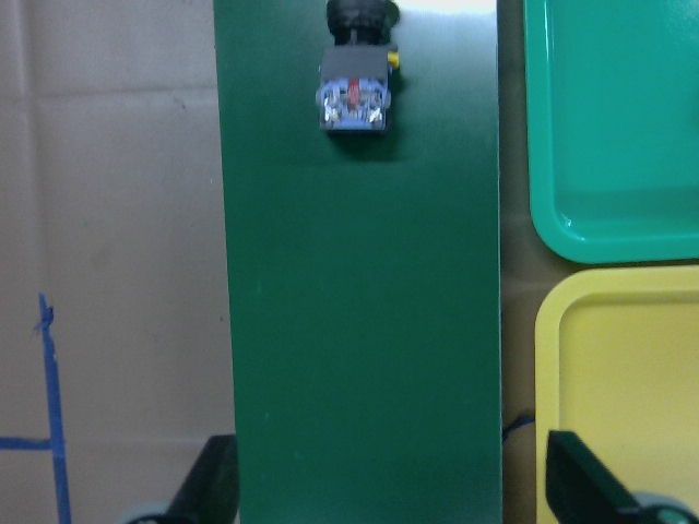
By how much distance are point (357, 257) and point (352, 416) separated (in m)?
0.09

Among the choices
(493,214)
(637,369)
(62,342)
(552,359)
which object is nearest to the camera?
(493,214)

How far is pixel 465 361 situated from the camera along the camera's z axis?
0.902ft

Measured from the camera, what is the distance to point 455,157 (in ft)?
0.87

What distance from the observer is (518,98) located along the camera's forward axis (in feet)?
1.07

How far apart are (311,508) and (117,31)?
1.092 ft

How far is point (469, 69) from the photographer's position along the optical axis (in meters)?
0.26

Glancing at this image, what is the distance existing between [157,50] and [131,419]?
0.26 meters

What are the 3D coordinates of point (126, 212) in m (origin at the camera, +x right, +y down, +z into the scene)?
(-0.162, -0.033, 0.355)

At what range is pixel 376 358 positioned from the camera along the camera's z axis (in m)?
0.28

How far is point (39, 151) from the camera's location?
35.5 cm

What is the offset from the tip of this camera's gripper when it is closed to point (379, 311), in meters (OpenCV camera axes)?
(0.002, -0.031, 0.116)

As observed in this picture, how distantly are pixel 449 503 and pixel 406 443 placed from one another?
1.64 inches

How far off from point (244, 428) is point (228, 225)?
11.5cm

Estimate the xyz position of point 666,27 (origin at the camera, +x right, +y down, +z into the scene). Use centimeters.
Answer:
(19.5, -14.5, 31.5)

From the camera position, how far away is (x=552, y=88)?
322 mm

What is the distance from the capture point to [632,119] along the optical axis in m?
0.32

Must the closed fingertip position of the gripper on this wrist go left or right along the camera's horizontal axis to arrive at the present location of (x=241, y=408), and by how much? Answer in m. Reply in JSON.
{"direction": "left", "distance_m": 0.075}

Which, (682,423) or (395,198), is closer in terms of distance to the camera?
(395,198)

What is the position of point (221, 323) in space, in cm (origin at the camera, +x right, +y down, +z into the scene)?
(-9.6, 4.6, 35.8)

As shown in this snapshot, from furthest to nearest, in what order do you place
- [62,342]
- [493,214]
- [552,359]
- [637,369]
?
[62,342], [637,369], [552,359], [493,214]

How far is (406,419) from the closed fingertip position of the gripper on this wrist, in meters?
0.12

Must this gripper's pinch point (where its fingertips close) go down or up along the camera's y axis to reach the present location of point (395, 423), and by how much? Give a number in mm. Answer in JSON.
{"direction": "down", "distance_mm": 31}

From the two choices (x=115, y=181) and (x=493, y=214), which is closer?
(x=493, y=214)

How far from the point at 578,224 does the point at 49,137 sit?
0.37 m

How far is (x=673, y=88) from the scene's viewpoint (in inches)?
12.53

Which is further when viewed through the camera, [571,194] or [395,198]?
[571,194]
